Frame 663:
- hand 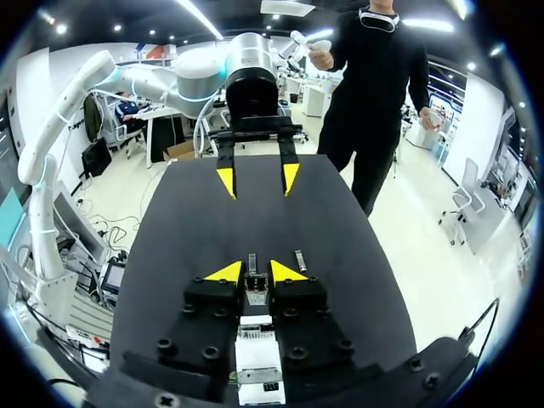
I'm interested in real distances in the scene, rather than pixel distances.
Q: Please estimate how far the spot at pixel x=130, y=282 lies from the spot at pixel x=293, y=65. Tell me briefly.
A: About 2.553 m.
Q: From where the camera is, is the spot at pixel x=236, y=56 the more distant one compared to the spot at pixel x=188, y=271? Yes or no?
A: no
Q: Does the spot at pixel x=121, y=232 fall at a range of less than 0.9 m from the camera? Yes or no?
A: no
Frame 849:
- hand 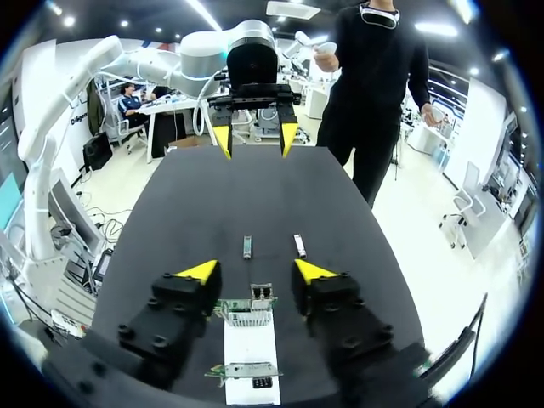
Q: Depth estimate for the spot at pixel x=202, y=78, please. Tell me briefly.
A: 0.322 m or so.
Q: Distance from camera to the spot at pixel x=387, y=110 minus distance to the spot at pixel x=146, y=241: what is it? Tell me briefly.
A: Something like 0.191 m.
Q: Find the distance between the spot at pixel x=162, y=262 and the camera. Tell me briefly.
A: About 0.315 m.
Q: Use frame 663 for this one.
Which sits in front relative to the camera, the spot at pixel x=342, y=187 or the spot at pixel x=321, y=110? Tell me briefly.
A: The spot at pixel x=342, y=187, by the look of it.
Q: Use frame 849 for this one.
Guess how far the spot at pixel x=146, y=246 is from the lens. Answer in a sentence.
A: I'd say 0.339 m.
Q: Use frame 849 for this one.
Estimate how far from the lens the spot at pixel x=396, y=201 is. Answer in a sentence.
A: It's about 1.684 m away.
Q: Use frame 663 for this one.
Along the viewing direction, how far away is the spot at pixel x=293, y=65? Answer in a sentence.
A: It's about 1.824 m away.
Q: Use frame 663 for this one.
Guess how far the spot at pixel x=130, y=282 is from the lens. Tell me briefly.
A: Roughly 0.313 m from the viewpoint.
